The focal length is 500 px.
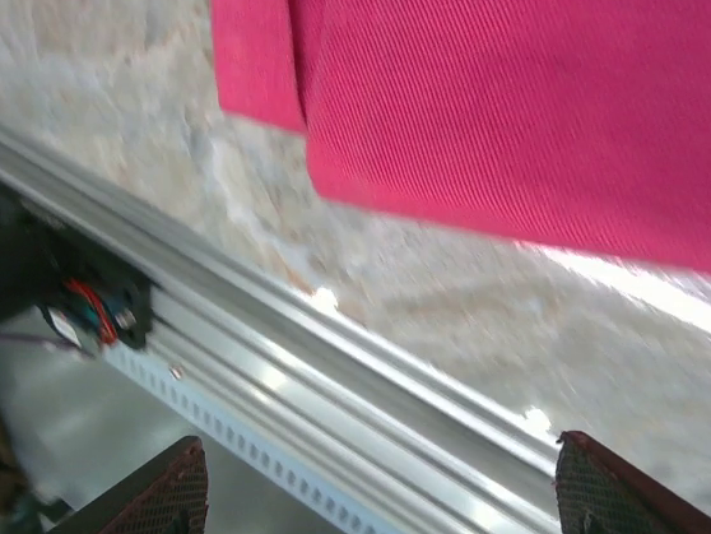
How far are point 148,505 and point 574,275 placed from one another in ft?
0.524

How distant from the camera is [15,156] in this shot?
0.354 meters

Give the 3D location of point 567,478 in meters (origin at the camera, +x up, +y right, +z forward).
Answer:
(-0.038, 0.038, 0.087)

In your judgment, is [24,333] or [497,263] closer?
[497,263]

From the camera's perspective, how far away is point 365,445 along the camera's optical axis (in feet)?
0.952

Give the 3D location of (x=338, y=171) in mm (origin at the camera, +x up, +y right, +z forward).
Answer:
(33, -6, 177)

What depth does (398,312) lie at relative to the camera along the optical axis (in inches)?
9.20

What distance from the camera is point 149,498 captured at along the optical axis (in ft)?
0.235

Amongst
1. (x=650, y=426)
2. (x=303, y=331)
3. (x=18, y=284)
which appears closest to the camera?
(x=650, y=426)

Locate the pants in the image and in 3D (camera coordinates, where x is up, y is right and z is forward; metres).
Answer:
[533, 111], at (0.044, 0.051, 0.141)

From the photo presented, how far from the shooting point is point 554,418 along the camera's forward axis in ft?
0.700

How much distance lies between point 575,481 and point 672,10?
0.118 metres

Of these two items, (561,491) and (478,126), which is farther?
(478,126)

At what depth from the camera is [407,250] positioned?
216mm

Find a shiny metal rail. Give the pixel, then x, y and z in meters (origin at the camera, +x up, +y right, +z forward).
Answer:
(342, 366), at (-0.054, -0.007, 0.270)

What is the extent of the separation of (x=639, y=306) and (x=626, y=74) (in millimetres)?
83

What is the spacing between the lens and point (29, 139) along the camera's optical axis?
33.3 cm

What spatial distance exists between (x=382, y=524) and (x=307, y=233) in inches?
7.88

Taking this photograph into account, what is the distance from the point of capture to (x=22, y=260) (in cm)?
33.5
